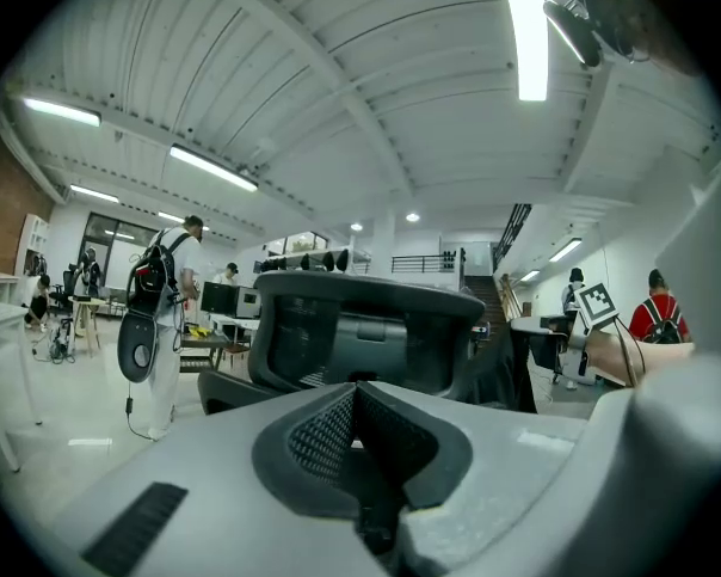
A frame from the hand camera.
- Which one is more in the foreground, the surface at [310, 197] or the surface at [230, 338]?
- The surface at [230, 338]
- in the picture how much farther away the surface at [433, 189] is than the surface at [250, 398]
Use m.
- 2.05 m
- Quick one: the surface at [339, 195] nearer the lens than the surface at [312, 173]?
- Nope
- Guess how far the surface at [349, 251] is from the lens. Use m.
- 2.18 m
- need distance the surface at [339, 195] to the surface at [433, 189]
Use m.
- 1.49 m
